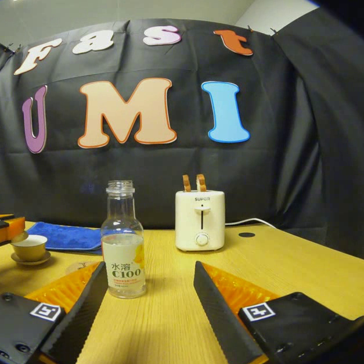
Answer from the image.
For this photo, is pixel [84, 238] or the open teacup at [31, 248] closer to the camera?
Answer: open teacup at [31, 248]
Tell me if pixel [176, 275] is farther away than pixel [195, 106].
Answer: no
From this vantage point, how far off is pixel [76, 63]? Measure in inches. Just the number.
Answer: 25
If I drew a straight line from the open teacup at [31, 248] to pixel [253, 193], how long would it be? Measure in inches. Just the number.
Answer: 30
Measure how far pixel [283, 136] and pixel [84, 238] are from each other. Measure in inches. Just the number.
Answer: 35
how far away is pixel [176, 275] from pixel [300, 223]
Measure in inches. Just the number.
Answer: 27
